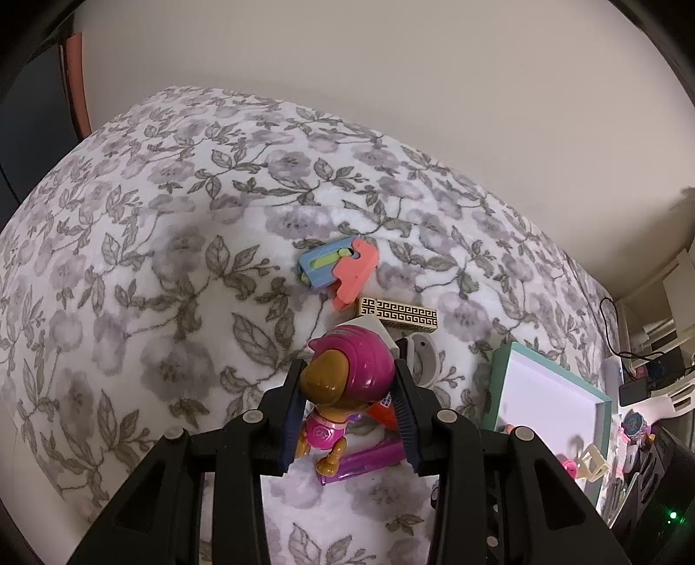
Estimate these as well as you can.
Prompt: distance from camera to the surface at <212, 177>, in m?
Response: 0.286 meters

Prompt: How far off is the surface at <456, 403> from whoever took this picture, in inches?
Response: 9.1 inches

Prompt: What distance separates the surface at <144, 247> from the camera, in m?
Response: 0.222 meters

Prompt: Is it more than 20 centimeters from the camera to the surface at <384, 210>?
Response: yes

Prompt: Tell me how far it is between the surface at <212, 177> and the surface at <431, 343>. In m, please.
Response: 0.322 meters

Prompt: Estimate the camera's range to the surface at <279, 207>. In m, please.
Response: 0.271 meters

